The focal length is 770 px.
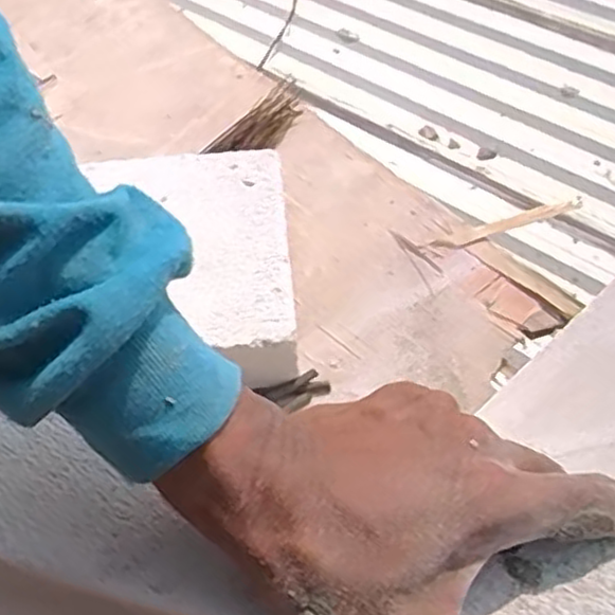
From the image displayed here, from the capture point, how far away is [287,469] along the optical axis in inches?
9.56

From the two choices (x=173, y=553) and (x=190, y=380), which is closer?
(x=190, y=380)

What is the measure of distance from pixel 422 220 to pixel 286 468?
1.601 ft

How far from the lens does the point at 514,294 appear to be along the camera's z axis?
2.121 feet

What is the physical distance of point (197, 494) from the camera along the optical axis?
0.778ft

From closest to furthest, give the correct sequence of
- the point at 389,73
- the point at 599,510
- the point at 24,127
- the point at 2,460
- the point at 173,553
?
the point at 24,127, the point at 599,510, the point at 173,553, the point at 2,460, the point at 389,73

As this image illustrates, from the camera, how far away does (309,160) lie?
763mm

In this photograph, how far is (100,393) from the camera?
0.227 meters

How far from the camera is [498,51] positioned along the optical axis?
102.44 inches

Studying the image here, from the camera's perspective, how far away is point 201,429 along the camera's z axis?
229mm

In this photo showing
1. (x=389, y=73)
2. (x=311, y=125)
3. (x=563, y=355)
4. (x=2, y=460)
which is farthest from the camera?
(x=389, y=73)

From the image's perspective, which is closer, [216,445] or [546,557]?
[216,445]

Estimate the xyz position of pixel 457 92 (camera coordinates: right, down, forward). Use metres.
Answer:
(0.529, -0.756, 2.688)

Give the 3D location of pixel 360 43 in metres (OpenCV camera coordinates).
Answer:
(0.187, -0.932, 2.694)

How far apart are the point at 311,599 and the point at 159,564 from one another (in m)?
0.070

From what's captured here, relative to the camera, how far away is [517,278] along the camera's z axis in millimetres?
649

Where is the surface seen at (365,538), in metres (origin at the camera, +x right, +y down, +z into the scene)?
(0.018, 0.069, 0.234)

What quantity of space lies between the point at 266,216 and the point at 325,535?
0.414 m

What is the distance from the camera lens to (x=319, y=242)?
69.7cm

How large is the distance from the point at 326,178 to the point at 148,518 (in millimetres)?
509

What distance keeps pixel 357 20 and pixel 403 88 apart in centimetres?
30.2
